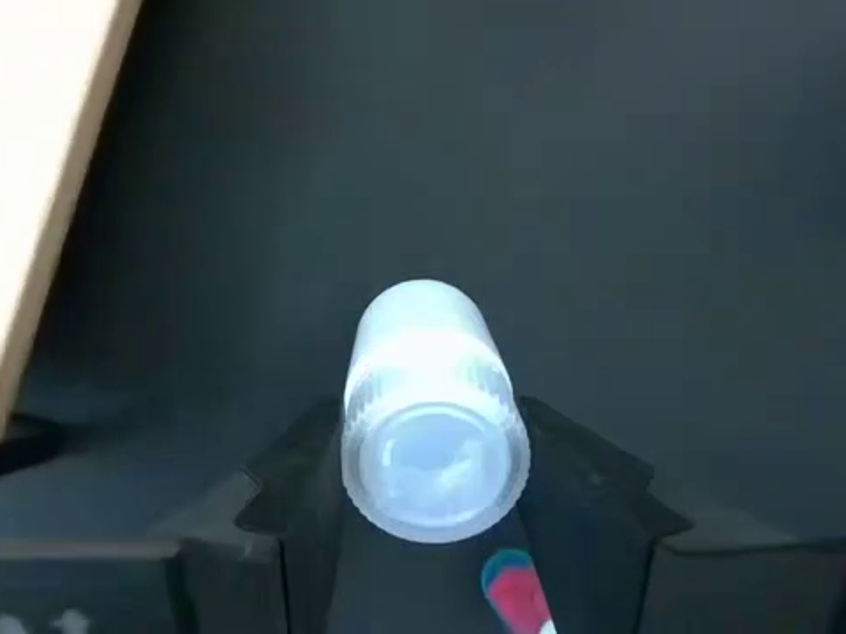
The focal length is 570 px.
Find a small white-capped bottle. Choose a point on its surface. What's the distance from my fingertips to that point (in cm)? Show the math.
Where the fingertips would meet: pixel (429, 422), depth ≈ 11.0 cm
Small white-capped bottle: pixel (436, 439), depth ≈ 8.8 cm
Ahead = object depth − fingertip depth = 8.8 − 11.0 = -2.2 cm
Right of the fingertips ≈ -0.1 cm
Down from the fingertips ≈ -0.1 cm
Straight-line distance = √(ahead² + right² + down²) = √((-2.2)² + (-0.1)² + (-0.1)²) = 2.2 cm
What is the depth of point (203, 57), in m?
0.20
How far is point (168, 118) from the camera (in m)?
0.20
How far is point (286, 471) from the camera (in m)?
0.07
